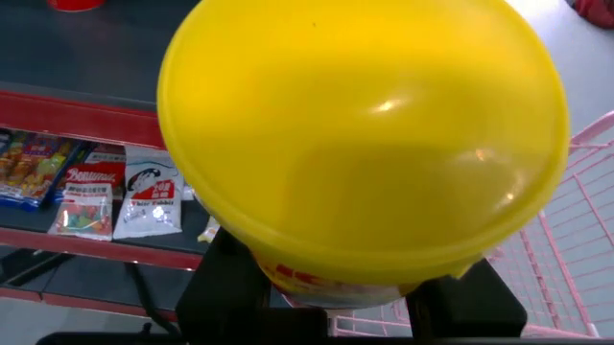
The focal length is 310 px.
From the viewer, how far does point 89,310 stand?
1.02 m

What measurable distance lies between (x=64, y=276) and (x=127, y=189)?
569 millimetres

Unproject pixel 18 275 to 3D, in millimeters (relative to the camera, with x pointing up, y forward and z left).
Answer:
(-307, 963, 866)

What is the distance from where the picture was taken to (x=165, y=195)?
0.69 meters

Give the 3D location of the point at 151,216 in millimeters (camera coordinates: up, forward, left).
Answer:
(-90, 676, 329)

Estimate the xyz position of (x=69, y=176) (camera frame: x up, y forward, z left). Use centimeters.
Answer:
(-0.6, 69.7, 51.9)

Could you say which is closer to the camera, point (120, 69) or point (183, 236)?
point (120, 69)

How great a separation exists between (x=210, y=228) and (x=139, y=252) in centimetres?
15.9

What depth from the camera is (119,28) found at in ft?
1.30

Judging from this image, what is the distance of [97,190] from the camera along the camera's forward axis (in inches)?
26.86

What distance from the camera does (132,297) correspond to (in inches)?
38.89

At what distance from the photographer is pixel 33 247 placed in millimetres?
690

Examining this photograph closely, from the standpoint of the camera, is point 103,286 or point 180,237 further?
point 103,286

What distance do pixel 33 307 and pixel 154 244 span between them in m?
0.71

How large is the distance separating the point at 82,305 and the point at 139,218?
1.876 ft

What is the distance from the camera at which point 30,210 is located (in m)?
0.68

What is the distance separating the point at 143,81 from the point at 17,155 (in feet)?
2.02

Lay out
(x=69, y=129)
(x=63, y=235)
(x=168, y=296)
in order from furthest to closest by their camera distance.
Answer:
(x=168, y=296) → (x=63, y=235) → (x=69, y=129)

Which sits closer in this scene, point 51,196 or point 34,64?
point 34,64

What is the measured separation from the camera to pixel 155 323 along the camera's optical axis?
3.181 ft

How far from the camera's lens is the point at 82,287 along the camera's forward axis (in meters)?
0.99

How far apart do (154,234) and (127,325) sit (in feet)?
1.79

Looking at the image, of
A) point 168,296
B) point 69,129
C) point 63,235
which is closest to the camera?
point 69,129
